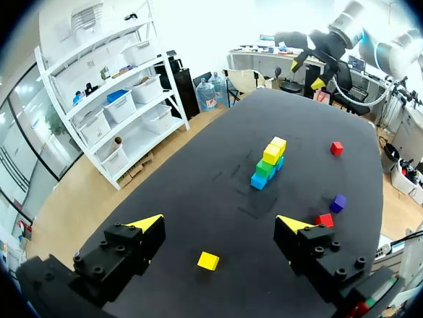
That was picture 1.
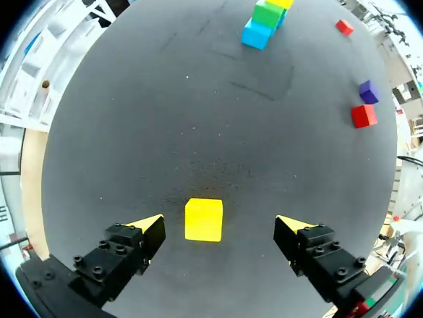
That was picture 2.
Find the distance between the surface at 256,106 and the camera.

146 millimetres.

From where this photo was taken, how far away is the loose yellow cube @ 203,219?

112 millimetres.

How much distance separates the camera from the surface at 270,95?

147 millimetres.

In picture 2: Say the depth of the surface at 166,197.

143 millimetres.

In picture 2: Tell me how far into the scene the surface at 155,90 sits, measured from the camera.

149 millimetres.

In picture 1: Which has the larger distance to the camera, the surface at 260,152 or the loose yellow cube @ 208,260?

The surface at 260,152.

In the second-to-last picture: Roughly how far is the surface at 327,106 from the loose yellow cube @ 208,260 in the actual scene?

797 millimetres.

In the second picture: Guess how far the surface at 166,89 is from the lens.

149 millimetres.

